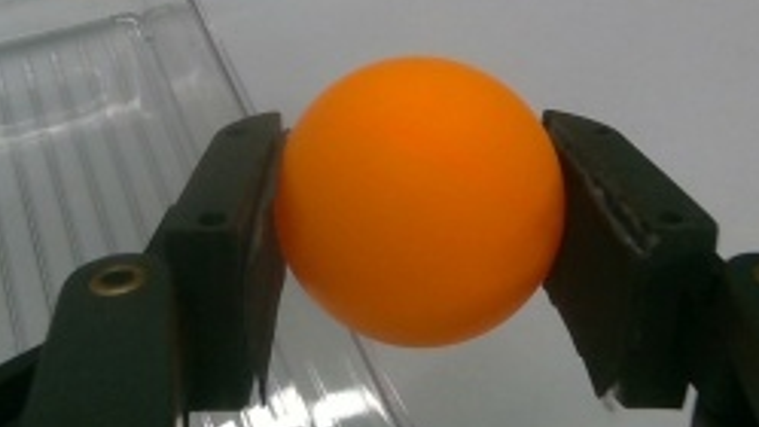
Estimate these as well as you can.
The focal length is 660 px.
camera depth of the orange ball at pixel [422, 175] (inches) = 3
